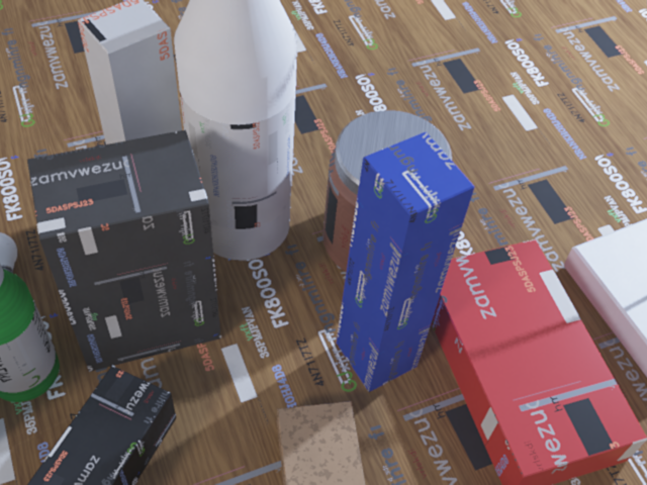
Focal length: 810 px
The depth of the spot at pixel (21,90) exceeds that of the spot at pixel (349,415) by 19.1 cm.
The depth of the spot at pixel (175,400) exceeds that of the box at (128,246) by 8.9 cm.
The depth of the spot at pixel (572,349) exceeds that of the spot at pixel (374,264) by 8.4 cm.
